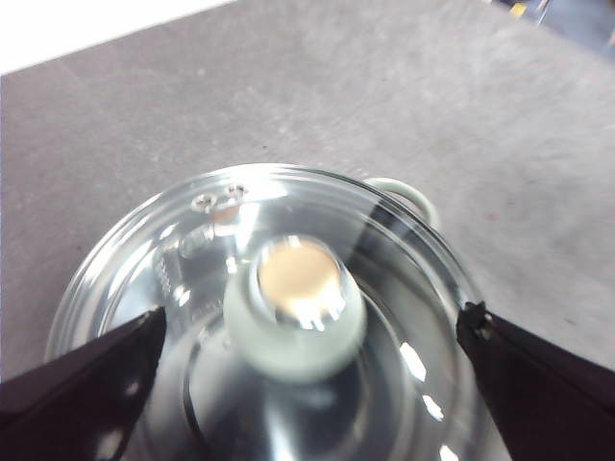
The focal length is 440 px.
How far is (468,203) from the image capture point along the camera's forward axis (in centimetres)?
51.8

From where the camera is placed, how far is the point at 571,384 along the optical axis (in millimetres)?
85

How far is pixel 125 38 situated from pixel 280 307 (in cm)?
59.5

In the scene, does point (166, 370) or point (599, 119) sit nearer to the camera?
point (166, 370)

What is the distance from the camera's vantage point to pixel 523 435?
0.10m

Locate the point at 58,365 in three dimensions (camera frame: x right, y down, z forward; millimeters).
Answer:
(-55, 29, 94)

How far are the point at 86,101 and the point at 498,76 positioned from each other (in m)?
0.60

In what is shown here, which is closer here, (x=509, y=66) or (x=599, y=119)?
(x=599, y=119)

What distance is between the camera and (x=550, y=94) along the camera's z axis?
674mm

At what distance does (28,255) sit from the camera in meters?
0.41

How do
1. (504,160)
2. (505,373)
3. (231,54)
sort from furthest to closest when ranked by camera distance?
(231,54)
(504,160)
(505,373)

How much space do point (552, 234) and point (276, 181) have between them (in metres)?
0.36

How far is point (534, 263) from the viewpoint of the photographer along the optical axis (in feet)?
1.56

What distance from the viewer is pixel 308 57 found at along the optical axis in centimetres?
66.6

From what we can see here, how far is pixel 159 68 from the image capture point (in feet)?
1.97

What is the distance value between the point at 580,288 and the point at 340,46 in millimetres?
486

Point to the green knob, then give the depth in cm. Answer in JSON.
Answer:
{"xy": [293, 307], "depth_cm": 19.9}

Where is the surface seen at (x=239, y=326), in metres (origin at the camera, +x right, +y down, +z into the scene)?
(-0.038, 0.048, 0.219)
